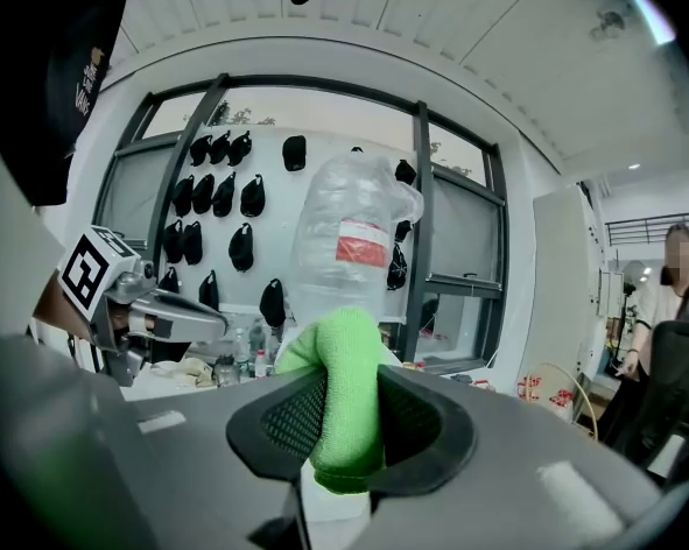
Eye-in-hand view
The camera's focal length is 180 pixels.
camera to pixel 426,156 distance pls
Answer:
About 104.1 centimetres from the camera.
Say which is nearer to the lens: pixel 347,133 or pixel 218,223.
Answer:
Pixel 218,223 is nearer.
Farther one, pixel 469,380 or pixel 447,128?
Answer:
Pixel 447,128 is the more distant one.
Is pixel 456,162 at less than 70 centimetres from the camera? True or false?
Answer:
false
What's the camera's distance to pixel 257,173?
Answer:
Roughly 93.1 centimetres.
